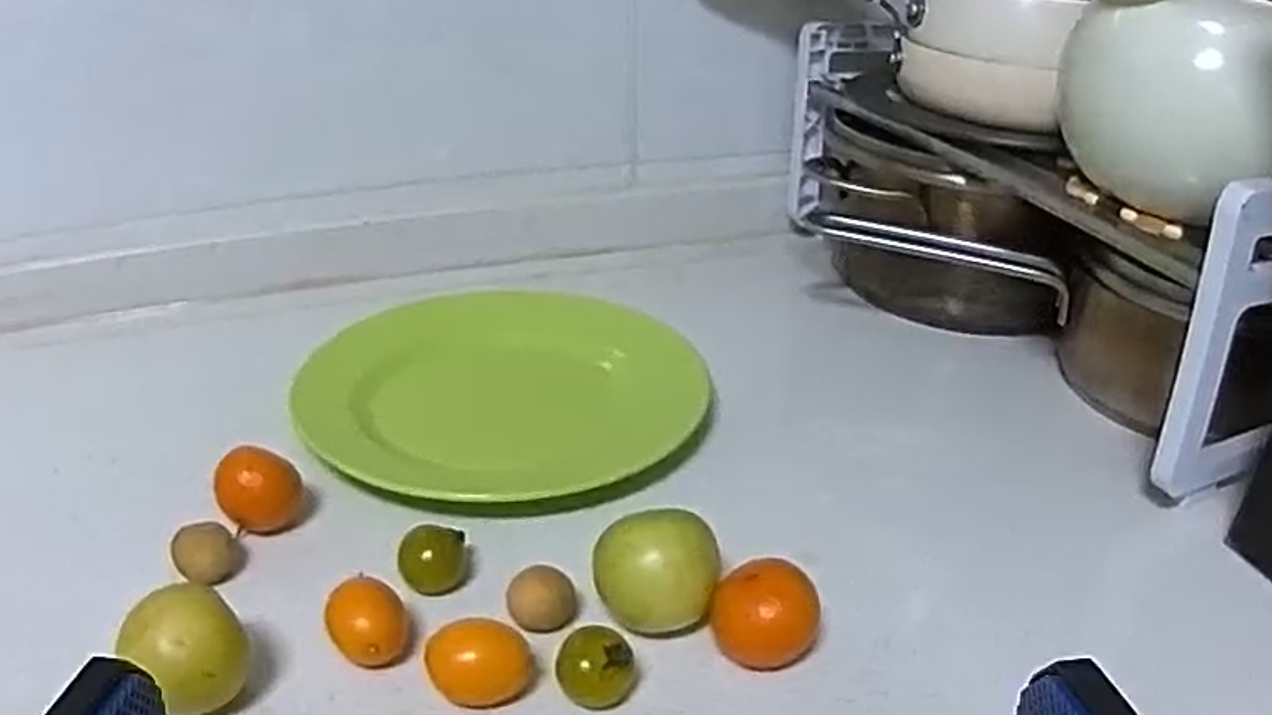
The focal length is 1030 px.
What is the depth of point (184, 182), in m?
0.657
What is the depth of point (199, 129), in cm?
64.4
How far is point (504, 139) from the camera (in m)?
0.714
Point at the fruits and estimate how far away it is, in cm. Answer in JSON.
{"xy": [479, 659], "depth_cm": 35.0}
